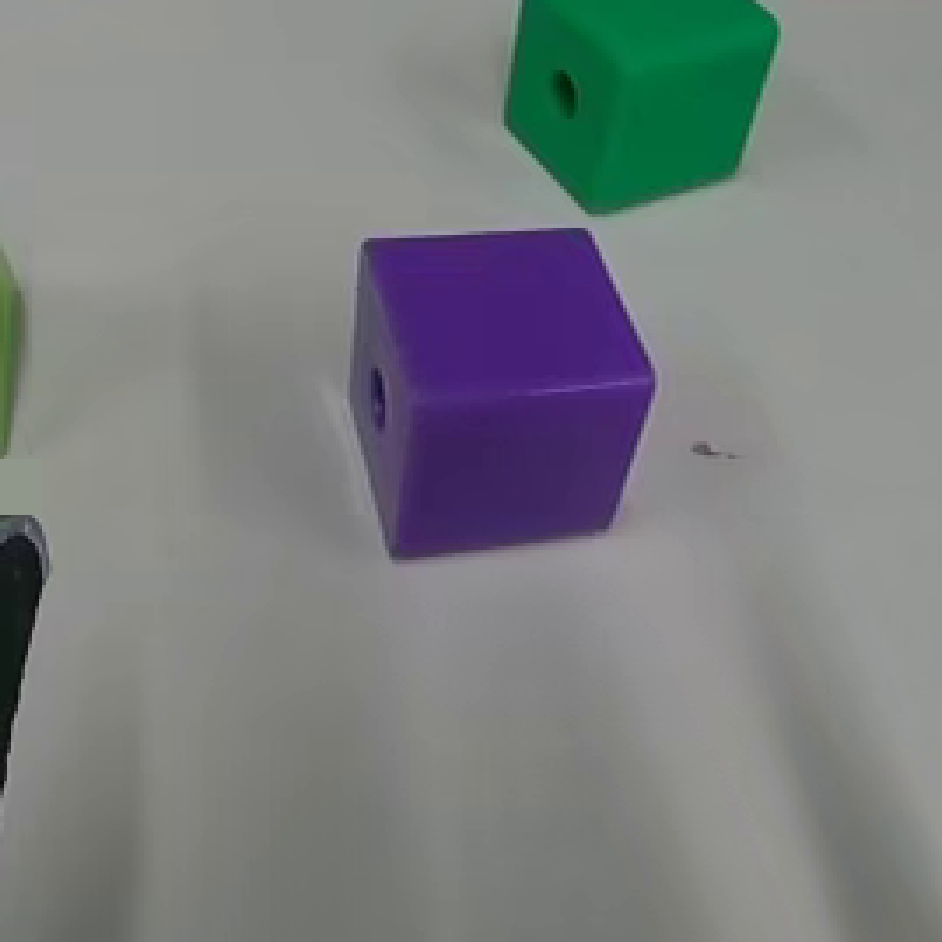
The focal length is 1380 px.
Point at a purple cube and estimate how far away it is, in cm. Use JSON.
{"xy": [499, 390], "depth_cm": 15.3}
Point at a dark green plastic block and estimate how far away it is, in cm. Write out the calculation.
Location: (639, 64)
Edge pixels: (506, 109), (778, 41)
Size in the image = sqrt((778 - 506)^2 + (109 - 41)^2) = 280 px
True size ≈ 4.5 cm
Distance = focal length * true size / size in the image = 1380 * 4.5 / 280 = 22.2 cm
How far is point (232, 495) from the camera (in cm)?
18.1
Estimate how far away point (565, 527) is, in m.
0.174
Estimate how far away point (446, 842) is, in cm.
14.9
